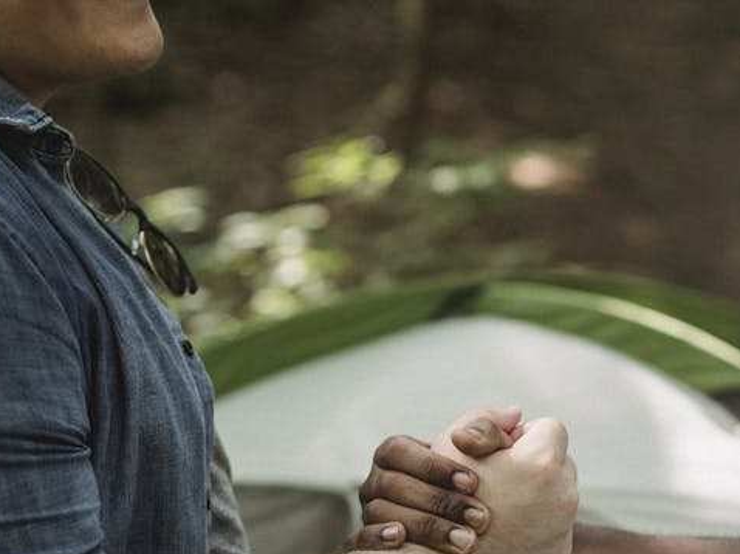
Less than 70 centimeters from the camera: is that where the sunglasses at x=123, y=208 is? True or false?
False
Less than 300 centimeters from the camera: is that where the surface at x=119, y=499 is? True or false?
True
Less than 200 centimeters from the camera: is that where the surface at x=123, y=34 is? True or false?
True
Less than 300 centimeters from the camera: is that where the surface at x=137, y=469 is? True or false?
True
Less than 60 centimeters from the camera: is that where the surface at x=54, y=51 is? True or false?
False
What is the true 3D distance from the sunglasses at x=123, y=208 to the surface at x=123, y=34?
As the crow flies, the sunglasses at x=123, y=208 to the surface at x=123, y=34 is 24.2 centimeters.
